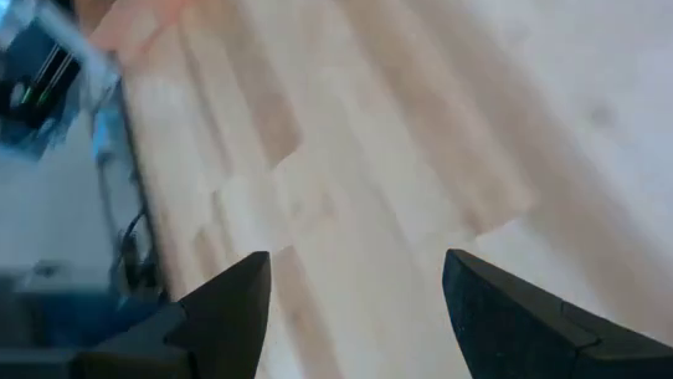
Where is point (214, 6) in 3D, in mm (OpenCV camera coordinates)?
(-145, -215, 473)

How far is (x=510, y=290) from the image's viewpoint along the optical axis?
3.15 inches

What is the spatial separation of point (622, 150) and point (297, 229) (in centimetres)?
24.0

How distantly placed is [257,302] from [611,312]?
223 millimetres

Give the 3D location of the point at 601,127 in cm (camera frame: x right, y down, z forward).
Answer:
(15.5, -3.6, 24.1)

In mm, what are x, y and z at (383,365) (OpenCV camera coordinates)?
(34, 130, 294)

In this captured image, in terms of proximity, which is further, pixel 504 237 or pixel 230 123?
pixel 230 123

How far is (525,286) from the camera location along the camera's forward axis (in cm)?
8.2

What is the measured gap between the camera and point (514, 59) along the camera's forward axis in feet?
0.900

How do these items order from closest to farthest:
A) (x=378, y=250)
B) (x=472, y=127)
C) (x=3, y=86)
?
(x=472, y=127), (x=378, y=250), (x=3, y=86)

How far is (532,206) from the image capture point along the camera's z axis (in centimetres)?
25.5

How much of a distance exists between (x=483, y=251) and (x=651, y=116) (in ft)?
0.390

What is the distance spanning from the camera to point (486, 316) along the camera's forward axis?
83mm

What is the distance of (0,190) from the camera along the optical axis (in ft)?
9.776

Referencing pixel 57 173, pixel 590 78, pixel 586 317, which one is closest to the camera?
pixel 586 317

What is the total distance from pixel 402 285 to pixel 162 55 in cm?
43.7

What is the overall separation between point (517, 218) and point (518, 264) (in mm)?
29

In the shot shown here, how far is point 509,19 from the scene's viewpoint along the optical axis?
280 mm

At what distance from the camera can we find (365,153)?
32.8cm

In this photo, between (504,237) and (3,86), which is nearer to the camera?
(504,237)

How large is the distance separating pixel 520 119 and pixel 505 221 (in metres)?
0.067

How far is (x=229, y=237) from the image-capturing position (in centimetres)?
40.3

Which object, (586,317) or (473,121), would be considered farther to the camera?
(473,121)
